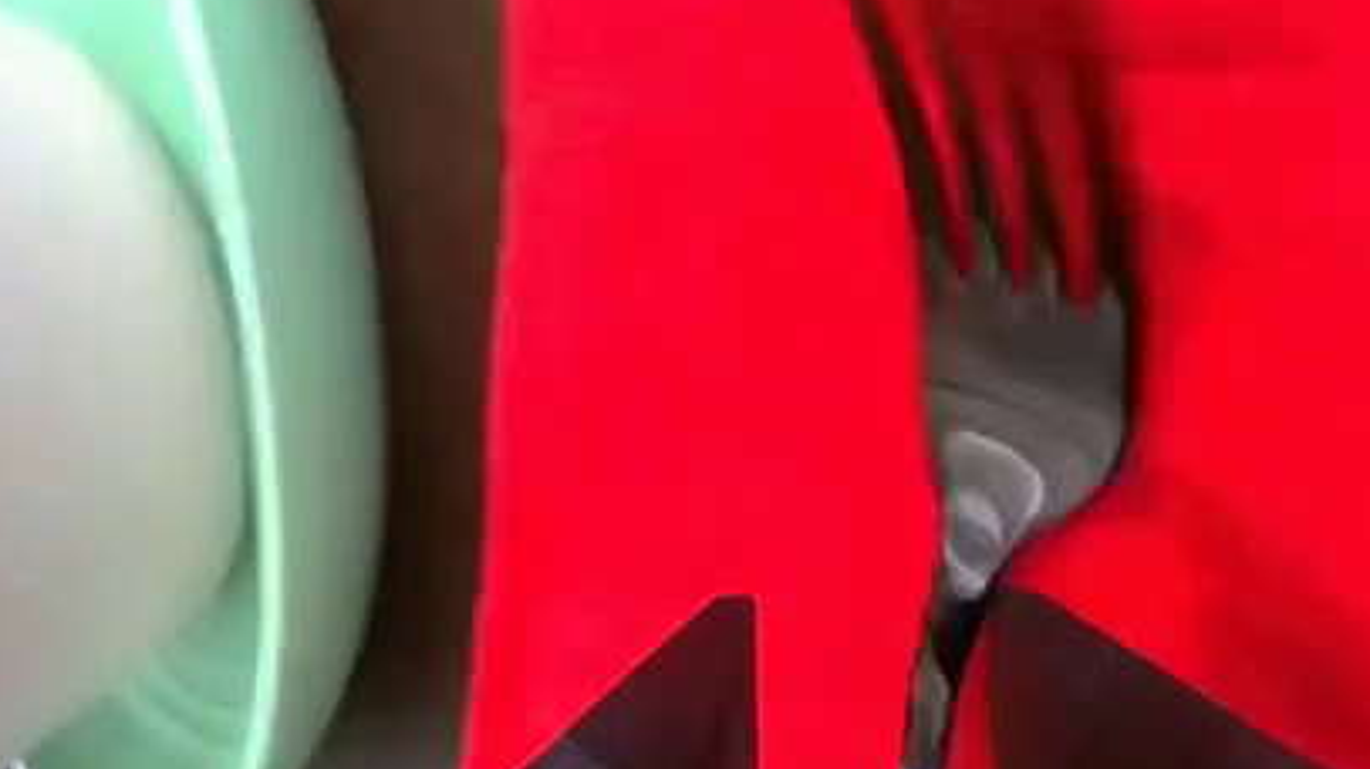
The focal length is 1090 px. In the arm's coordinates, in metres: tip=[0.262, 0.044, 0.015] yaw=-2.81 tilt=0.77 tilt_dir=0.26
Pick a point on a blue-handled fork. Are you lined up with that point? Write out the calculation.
Blue-handled fork: at (990, 514)
Going straight down, the gripper lands at: (950, 588)
Offset right in the picture ≈ 0.005 m
Offset up in the picture ≈ 0.011 m
Picture right, in the arm's axes = (cos(yaw), sin(yaw)) = (cos(-2.81), sin(-2.81)) = (-0.946, -0.326)
Picture up, in the arm's axes = (-sin(yaw), cos(yaw)) = (0.326, -0.946)
Move = offset right * picture right + offset up * picture up = 0.005 * (-0.946, -0.326) + 0.011 * (0.326, -0.946) = (-0.001, -0.012) m
Target = tip + move = (0.262, 0.044) + (-0.001, -0.012) = (0.261, 0.032) m
Length of the move = sqrt((-0.001)^2 + (-0.012)^2) = 0.012 m
Lined up (within 0.02 m)? 0.012 < 0.02, so yes
